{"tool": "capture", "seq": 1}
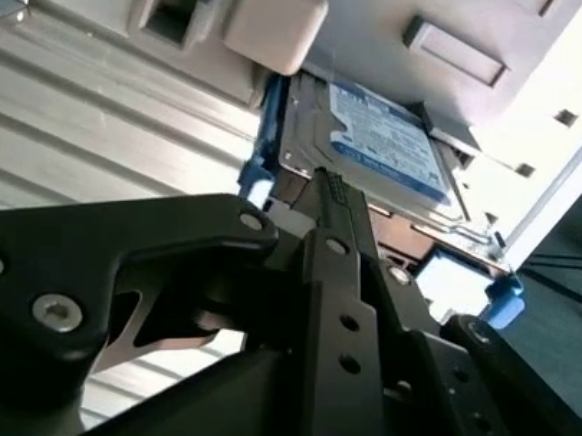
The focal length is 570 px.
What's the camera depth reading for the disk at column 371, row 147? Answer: 250 mm
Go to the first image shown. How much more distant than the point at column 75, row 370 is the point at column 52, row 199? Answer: 316 mm
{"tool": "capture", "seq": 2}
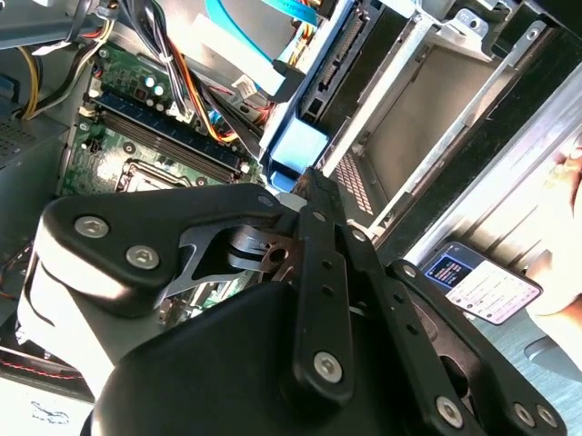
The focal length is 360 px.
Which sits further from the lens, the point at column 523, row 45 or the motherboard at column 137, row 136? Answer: The motherboard at column 137, row 136
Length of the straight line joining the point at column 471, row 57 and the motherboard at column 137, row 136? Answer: 279 mm
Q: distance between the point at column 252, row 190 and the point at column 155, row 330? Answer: 56 mm
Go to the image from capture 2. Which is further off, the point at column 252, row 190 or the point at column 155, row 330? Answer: The point at column 252, row 190
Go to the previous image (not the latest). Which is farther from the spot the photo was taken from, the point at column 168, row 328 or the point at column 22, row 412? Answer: The point at column 168, row 328
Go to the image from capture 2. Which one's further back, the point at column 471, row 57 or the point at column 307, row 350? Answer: The point at column 471, row 57
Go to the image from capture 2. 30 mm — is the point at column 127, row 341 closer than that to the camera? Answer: No
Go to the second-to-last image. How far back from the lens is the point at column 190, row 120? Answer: 356 mm
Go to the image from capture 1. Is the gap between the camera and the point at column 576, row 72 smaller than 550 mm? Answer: Yes
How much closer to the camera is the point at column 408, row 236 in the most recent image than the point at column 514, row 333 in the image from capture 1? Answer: 1247 mm
